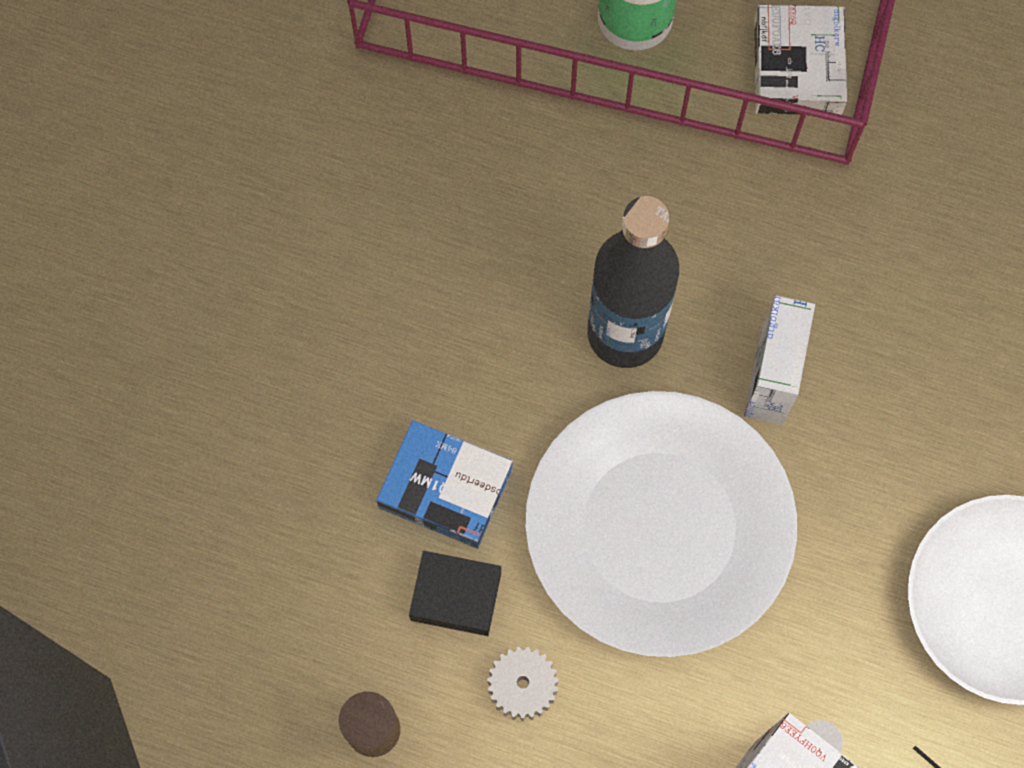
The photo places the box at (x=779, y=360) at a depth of 1.3 m.
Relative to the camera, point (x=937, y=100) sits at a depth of 1.5 m.
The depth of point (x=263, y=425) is 1.4 m.
